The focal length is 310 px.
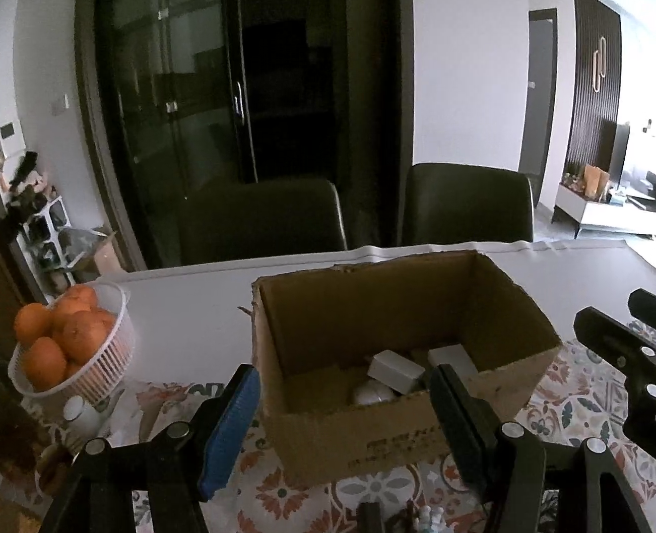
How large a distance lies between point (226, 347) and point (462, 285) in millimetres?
320

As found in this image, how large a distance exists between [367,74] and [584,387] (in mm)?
1498

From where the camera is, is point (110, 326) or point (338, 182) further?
point (338, 182)

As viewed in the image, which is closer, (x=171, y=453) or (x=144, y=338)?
(x=171, y=453)

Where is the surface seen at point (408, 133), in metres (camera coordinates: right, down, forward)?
(0.343, -0.584, 1.233)

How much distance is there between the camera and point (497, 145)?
4.158 feet

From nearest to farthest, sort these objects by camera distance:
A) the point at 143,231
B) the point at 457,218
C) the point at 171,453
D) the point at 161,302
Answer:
the point at 171,453 → the point at 161,302 → the point at 457,218 → the point at 143,231

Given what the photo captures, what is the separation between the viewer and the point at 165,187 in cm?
142.4

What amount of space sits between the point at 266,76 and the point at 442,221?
1056 millimetres

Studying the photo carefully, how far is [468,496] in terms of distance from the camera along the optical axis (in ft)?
0.705

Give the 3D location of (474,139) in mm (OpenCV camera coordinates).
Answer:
(677, -610, 1256)

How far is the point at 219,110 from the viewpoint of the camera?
4.053ft

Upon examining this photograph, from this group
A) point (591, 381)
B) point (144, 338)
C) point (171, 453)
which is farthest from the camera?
point (144, 338)

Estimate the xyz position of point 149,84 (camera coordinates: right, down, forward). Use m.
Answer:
(-0.858, -0.886, 1.117)

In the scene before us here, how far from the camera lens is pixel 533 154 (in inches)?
97.93

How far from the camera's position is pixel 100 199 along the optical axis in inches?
50.47

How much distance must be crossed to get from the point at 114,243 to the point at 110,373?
4.594 ft

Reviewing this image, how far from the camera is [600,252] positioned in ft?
1.821

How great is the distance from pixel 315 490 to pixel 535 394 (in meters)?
0.284

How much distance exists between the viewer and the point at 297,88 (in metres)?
1.283

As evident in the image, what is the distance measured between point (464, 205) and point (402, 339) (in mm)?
537

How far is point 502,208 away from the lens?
28.79 inches
